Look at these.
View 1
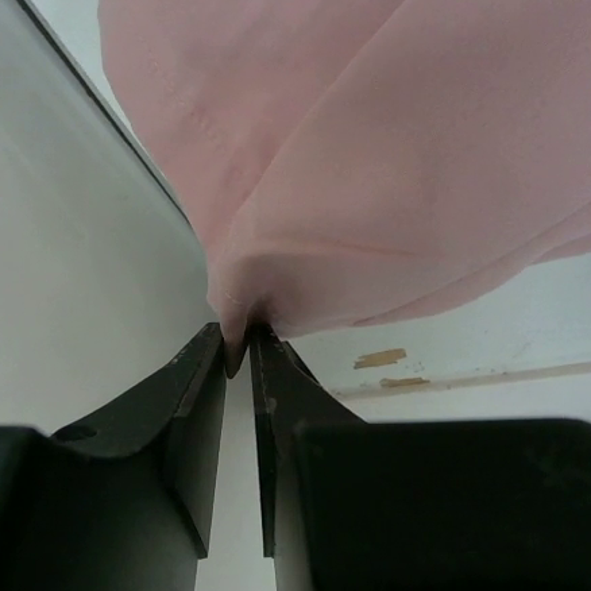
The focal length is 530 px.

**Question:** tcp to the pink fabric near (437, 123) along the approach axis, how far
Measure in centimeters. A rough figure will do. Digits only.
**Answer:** 3

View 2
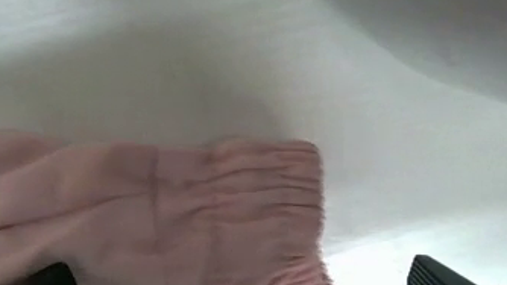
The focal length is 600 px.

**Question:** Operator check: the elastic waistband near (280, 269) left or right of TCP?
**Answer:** right

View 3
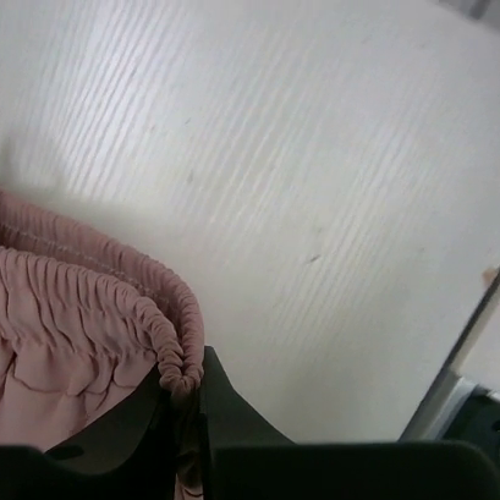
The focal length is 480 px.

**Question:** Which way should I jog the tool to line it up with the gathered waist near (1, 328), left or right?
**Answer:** left

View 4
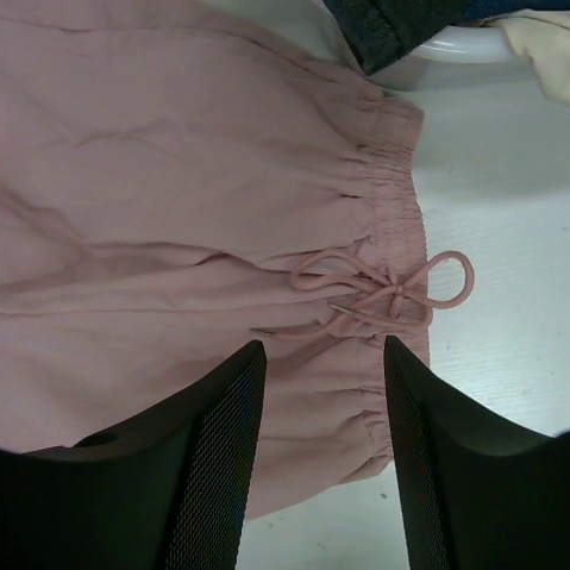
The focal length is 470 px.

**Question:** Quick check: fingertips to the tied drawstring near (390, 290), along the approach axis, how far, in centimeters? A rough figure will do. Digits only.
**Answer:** 11

